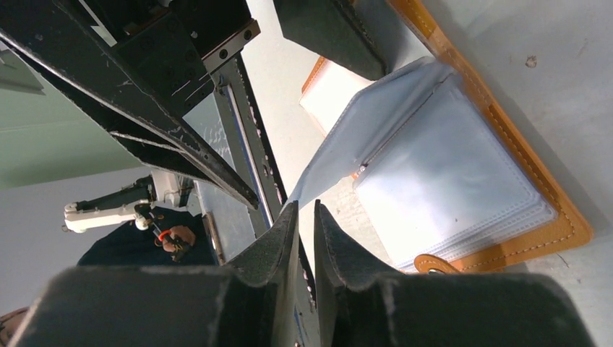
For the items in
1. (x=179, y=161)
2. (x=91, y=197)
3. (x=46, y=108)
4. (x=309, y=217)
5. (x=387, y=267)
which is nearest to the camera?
(x=387, y=267)

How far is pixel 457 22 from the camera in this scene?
0.432 ft

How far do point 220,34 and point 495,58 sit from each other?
145mm

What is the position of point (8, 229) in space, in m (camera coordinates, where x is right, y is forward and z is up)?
(-1.560, 1.601, -0.290)

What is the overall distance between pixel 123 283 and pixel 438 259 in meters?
0.15

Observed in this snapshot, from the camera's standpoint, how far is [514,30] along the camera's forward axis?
0.373 ft

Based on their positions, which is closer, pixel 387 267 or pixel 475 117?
pixel 387 267

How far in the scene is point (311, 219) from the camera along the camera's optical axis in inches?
11.44

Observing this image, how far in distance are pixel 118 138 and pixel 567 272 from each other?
202 millimetres

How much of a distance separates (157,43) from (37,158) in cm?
194.2

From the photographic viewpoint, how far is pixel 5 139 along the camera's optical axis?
1.40 meters

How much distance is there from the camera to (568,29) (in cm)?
10.0

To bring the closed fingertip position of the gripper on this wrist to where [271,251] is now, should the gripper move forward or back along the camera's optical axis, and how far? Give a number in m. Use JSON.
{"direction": "back", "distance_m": 0.062}

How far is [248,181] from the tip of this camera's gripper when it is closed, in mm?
278

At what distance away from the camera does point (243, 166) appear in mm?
420

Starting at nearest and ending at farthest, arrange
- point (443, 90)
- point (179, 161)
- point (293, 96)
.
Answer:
point (443, 90)
point (179, 161)
point (293, 96)

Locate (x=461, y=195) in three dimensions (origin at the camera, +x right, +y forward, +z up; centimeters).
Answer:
(6.7, 13.6, -1.0)

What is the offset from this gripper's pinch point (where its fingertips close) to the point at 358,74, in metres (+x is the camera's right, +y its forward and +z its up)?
(0.029, 0.023, 0.072)

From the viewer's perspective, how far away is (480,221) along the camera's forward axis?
0.430 ft

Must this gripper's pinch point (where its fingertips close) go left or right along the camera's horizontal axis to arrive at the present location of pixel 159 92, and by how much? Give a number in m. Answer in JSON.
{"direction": "left", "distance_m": 0.076}

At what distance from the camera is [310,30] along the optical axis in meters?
0.17

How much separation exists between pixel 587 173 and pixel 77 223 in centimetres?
129.1

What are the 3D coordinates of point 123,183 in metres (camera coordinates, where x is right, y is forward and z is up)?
(-1.148, 1.918, -0.060)

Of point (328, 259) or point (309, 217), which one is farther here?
point (309, 217)

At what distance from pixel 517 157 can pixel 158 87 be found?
16.6cm

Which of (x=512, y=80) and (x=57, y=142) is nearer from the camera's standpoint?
(x=512, y=80)

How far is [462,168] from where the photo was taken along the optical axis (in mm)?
133
